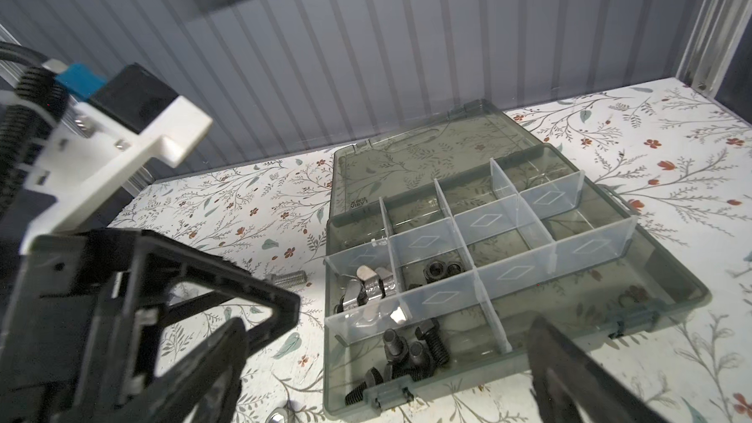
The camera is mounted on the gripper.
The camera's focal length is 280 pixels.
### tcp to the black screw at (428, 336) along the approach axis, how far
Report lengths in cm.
10.6 centimetres

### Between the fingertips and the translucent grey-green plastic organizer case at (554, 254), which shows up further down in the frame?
the fingertips

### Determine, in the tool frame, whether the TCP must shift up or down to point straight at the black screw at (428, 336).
down

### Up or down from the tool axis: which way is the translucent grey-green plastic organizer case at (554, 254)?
down

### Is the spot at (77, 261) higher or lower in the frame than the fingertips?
higher

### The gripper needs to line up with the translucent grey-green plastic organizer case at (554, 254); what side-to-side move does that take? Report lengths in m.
0.154 metres right

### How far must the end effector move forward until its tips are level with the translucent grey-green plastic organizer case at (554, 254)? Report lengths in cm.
13.3 centimetres

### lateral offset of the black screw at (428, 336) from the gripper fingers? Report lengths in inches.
1.6 inches right

